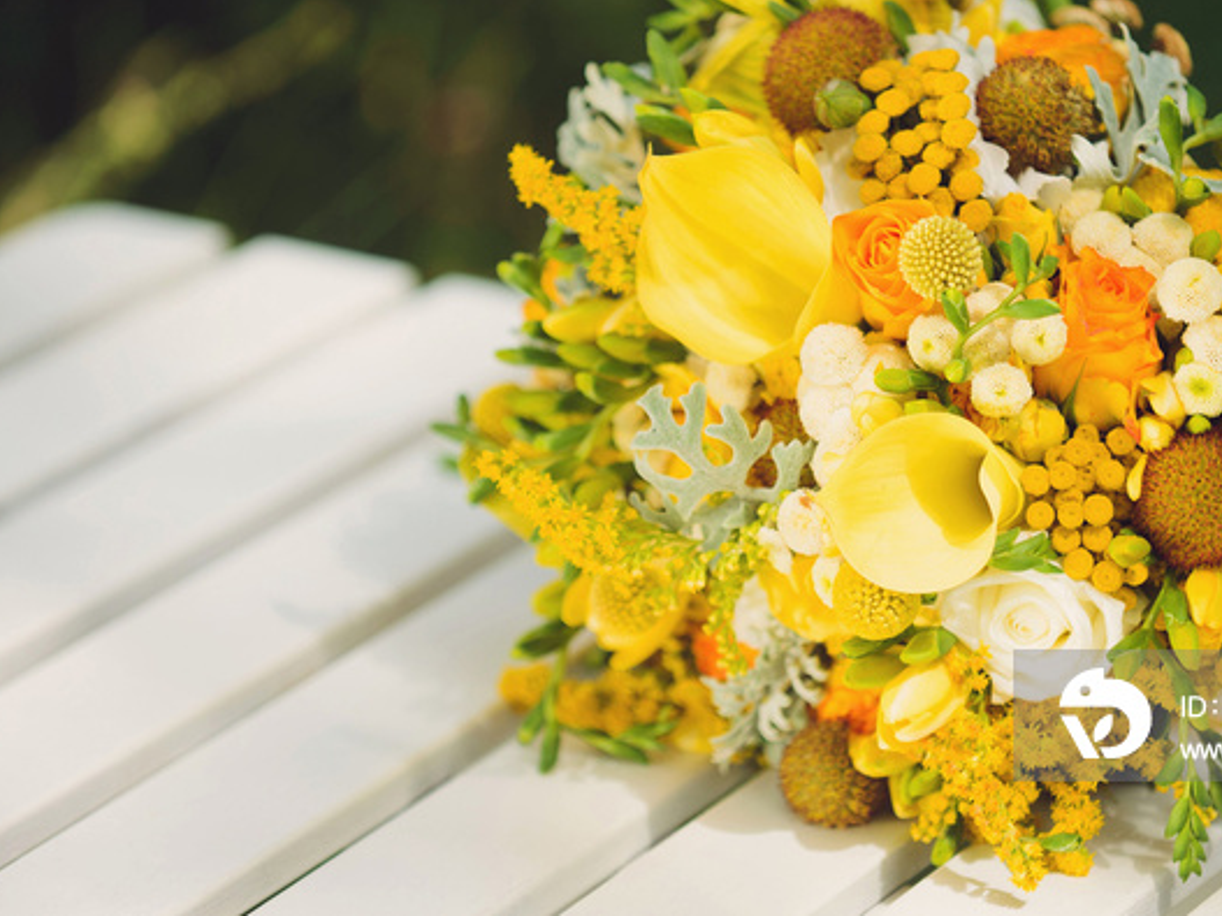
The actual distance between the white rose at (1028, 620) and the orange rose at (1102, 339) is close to 7.8 cm.
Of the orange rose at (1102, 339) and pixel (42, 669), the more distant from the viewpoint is pixel (42, 669).
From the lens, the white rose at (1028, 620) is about 69.9 cm away.
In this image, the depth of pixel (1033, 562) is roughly 68.2 cm.
